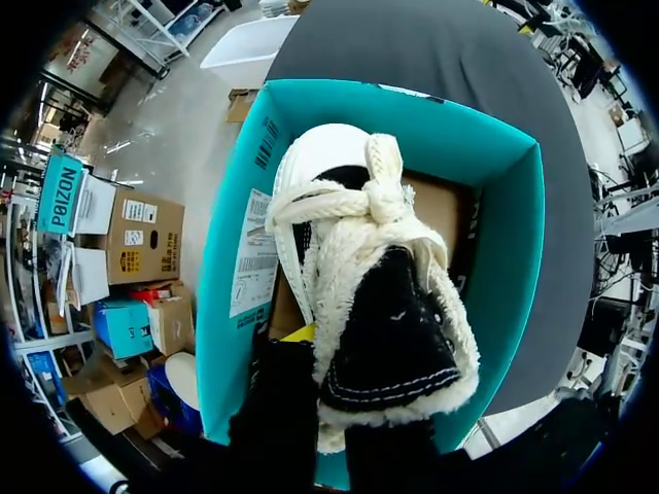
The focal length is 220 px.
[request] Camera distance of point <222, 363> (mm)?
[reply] Around 159 millimetres.
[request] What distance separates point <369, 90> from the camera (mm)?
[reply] Maybe 123 millimetres.
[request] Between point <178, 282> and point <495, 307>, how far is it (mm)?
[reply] 1549 millimetres
